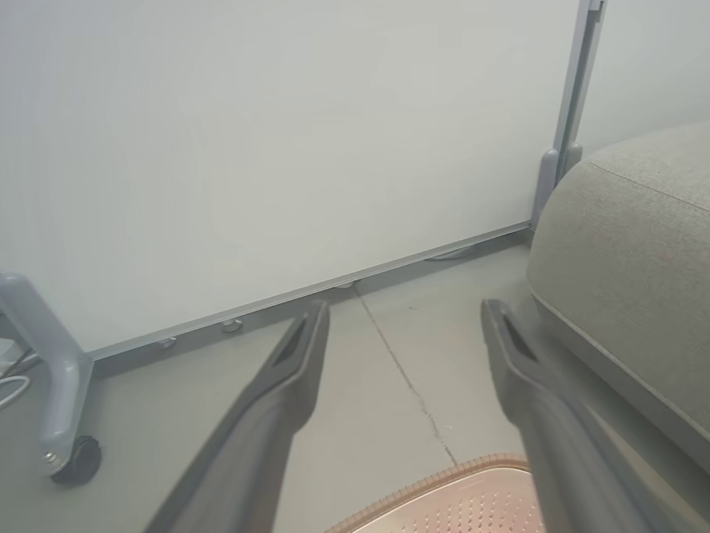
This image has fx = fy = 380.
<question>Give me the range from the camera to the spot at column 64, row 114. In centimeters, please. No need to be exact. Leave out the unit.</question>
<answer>48</answer>
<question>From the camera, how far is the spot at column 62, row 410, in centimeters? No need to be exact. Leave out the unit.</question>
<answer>59</answer>
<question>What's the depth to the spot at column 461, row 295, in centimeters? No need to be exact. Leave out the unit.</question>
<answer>77</answer>
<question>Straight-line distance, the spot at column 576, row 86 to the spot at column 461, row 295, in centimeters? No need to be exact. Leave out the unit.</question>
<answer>50</answer>
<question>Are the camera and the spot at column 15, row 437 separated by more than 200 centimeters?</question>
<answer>no</answer>
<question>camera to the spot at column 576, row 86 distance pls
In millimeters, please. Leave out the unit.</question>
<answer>724</answer>
